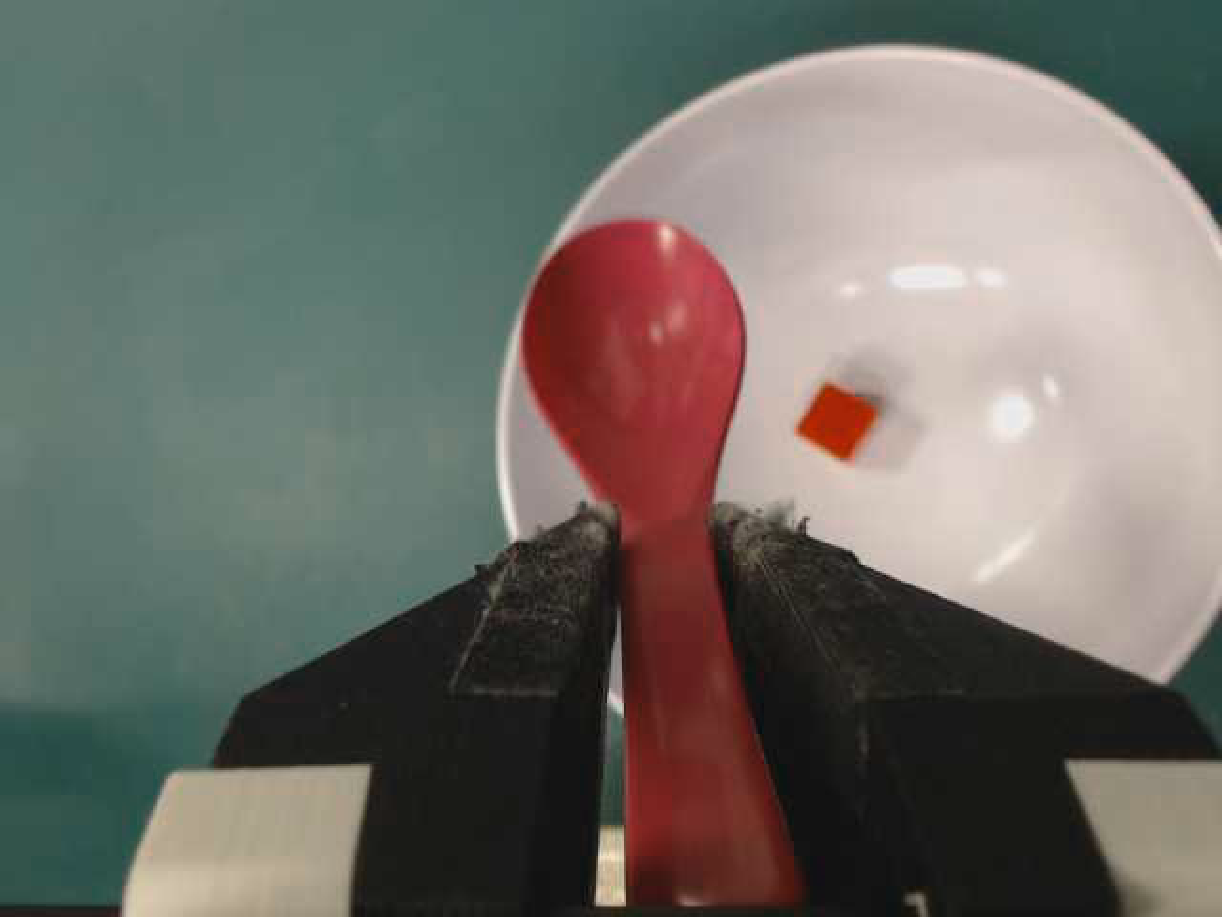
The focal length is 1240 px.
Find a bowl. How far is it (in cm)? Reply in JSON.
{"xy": [1072, 232], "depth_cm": 25.6}
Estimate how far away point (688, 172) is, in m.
0.266
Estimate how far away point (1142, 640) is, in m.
0.222
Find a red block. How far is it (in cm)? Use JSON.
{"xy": [837, 419], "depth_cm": 27.3}
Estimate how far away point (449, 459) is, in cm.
33.9
